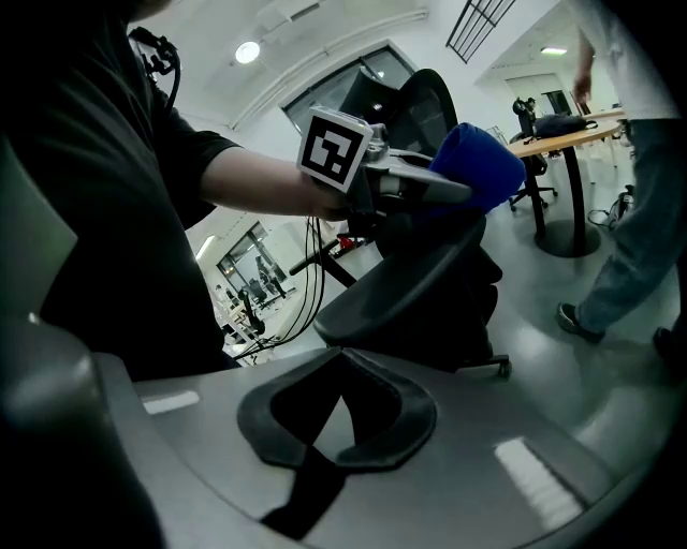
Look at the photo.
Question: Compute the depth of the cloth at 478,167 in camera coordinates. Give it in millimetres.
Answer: 125 mm.

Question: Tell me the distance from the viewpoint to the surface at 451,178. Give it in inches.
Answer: 5.8 in.

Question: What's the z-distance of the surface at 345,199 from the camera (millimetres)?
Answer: 186 mm.

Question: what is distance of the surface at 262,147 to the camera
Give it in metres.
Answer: 3.461 m.

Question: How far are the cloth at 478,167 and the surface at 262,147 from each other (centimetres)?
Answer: 518.2 cm.

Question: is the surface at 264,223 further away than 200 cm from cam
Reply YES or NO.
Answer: YES.

